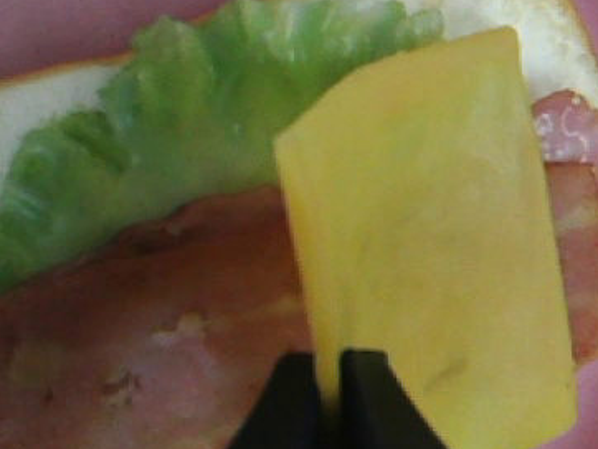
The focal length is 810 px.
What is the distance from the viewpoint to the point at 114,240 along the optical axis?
0.136 metres

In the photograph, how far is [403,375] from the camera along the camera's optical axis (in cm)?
13.9

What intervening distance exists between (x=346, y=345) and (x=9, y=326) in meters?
0.052

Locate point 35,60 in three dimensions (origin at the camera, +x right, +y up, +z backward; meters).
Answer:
(-0.048, 0.030, -0.149)

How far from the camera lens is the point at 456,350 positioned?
0.144 meters

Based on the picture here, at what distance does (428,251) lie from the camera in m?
0.139

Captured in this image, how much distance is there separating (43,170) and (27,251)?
1.3 centimetres

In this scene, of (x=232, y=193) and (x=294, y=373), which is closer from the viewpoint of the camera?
(x=294, y=373)

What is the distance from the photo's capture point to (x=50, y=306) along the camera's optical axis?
0.423ft

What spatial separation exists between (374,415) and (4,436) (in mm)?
63

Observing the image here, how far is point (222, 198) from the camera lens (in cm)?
14.1

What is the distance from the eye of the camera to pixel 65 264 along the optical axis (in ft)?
0.435

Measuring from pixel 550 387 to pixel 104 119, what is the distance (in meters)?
0.095

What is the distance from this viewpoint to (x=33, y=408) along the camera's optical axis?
5.08 inches

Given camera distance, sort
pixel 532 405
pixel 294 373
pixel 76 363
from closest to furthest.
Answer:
pixel 294 373 → pixel 76 363 → pixel 532 405

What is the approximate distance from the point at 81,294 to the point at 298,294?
0.035 m

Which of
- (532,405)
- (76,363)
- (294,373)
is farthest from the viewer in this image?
(532,405)

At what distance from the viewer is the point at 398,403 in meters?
0.100

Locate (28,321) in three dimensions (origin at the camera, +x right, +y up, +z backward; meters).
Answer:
(-0.041, -0.015, -0.128)

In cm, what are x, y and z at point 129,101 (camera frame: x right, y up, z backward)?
(-2.8, 2.0, -13.5)

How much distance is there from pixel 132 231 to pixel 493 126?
0.065 metres

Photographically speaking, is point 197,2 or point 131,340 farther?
point 197,2

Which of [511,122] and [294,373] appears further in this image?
[511,122]
